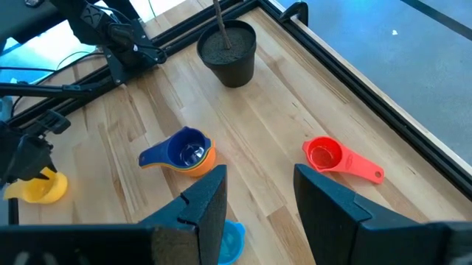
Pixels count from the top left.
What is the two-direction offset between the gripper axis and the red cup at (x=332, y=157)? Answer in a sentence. In the gripper frame, pointing the fingers straight at the red cup at (x=332, y=157) calls for a shift of 148 mm right and 130 mm down.
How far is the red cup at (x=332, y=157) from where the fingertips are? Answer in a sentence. Measured at the fingertips, my distance to the red cup at (x=332, y=157) is 340 mm.
